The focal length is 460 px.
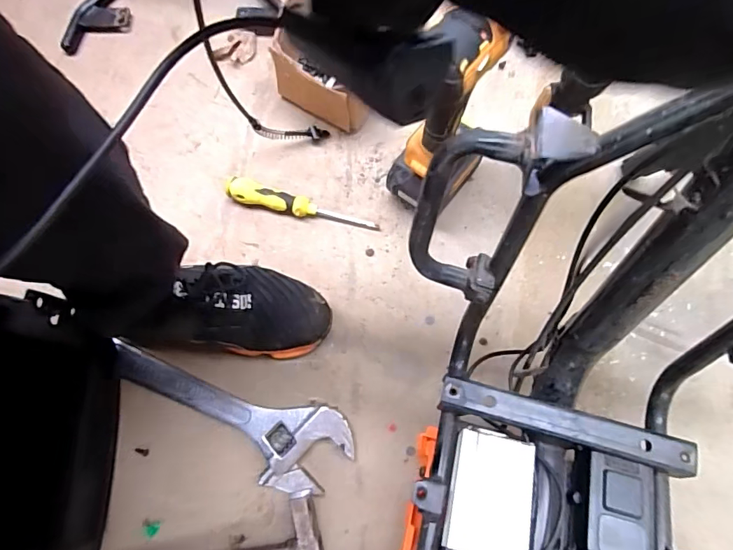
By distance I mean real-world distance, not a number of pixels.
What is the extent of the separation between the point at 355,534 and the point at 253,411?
17.8cm

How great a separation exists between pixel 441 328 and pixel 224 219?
1.042ft

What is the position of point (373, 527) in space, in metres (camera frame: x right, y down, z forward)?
(0.008, 0.283, 0.517)

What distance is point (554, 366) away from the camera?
1.430ft

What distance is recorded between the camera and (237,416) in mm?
536

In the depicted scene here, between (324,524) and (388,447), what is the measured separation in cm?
10.8

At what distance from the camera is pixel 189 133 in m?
0.645

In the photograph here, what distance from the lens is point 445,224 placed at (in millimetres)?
613

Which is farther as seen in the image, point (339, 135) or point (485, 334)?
point (339, 135)

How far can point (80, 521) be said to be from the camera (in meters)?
0.494

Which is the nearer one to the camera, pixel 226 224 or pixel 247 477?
pixel 247 477

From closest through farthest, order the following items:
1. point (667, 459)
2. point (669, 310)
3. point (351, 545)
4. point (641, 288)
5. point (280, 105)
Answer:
point (641, 288)
point (667, 459)
point (351, 545)
point (669, 310)
point (280, 105)

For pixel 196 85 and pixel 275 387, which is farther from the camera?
pixel 196 85

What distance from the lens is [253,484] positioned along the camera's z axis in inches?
20.97

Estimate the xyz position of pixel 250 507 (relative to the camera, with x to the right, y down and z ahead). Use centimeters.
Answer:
(-13.2, 26.4, 52.4)

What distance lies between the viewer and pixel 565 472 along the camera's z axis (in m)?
0.437

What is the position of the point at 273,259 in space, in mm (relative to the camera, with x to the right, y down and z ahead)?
(-121, -20, 600)

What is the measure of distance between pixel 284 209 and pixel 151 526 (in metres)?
0.402

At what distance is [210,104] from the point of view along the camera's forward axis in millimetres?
657

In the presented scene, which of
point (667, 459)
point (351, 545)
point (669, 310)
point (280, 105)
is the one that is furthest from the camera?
point (280, 105)

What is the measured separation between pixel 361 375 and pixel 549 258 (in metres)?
0.285

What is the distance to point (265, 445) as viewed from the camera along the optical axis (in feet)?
1.724

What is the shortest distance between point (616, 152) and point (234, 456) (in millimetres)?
497
